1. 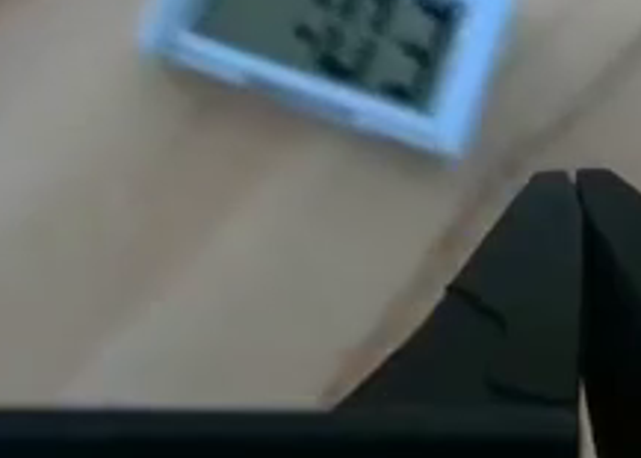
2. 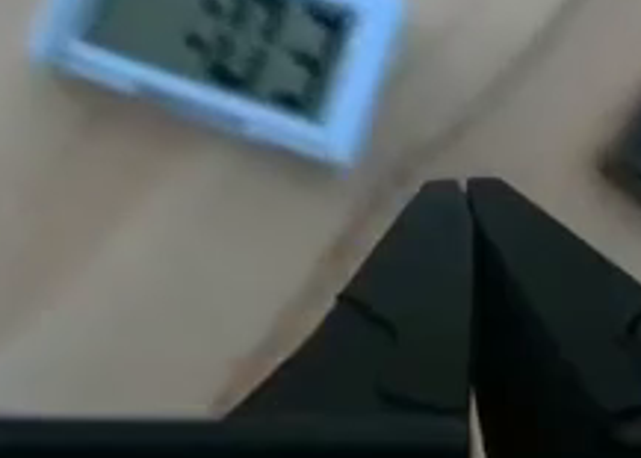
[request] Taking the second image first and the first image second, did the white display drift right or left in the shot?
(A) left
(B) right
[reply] B
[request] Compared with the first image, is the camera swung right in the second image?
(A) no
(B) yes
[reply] B
